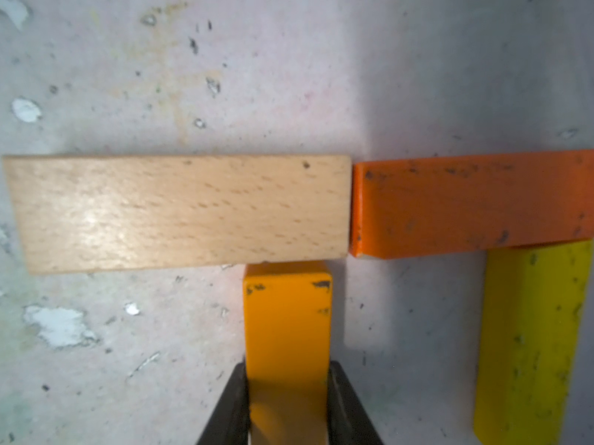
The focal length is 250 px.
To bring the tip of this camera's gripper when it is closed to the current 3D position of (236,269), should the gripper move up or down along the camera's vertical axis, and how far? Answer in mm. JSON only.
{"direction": "up", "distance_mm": 38}

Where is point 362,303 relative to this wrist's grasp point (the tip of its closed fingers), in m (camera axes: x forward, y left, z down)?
(0.006, -0.031, -0.024)

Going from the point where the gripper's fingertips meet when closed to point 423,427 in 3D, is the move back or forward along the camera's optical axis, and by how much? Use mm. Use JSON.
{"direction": "forward", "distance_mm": 24}

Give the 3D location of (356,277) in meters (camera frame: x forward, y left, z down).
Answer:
(0.097, -0.023, 0.020)

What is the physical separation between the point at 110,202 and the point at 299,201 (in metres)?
0.053

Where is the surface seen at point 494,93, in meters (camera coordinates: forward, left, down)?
(0.096, -0.070, -0.043)

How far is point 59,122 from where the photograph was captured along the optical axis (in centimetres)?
7.1

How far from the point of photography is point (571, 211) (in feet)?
0.302

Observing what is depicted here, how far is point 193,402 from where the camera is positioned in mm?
94

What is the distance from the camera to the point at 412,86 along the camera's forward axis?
0.295 ft

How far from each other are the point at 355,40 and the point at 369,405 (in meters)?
0.132

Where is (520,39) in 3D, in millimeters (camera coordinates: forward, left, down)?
(94, -77, -59)

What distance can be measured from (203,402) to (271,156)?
0.301 ft

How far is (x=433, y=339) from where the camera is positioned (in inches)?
4.30

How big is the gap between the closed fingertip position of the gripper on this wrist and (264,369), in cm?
1.8

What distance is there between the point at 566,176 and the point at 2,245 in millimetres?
184

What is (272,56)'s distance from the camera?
8.0cm

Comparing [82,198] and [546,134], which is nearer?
[82,198]

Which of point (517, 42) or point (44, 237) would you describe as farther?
point (517, 42)

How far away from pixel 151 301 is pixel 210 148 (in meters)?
0.054

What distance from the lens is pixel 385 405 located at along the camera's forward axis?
11.1 cm

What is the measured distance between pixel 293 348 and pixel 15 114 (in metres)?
0.105

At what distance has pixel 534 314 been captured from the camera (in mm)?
98

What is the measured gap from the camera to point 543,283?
9.6 cm
